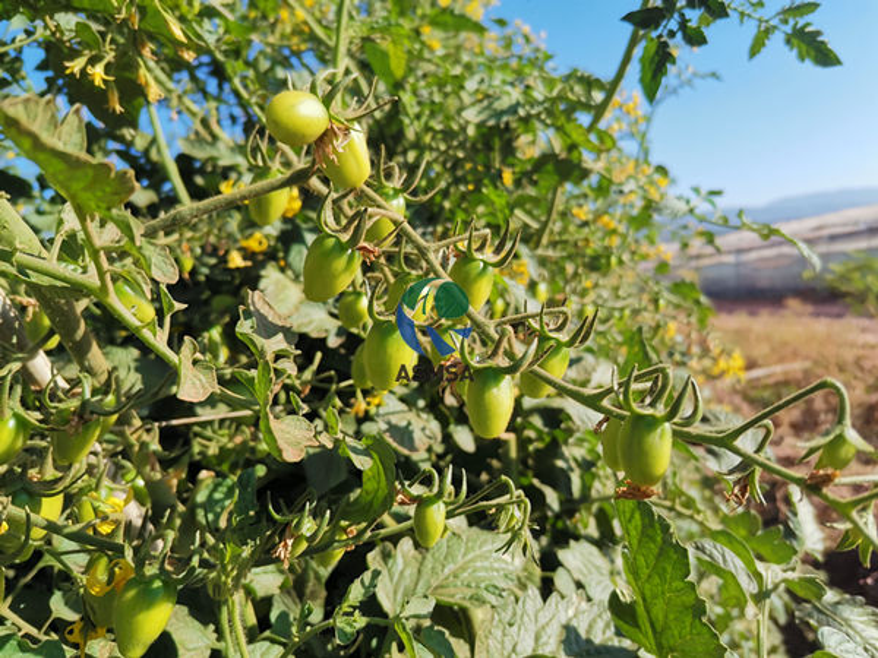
Question: Of the two, the oval green tomato at (490, 402) and the green tomato at (104, 600), which is closest to the camera?
Answer: oval green tomato

Question: Distance, the oval green tomato at (490, 402) to the green tomato at (104, 600)? Measure in centimetres. Leave out the unit.
Answer: 24

Question: what is distance of pixel (403, 363) to the camera
Measure in centimetres. Leave out the unit.
Answer: 35

Question: Depth estimate for pixel (19, 111), please. Measure in centimetres. Leave out the unit.
Answer: 26

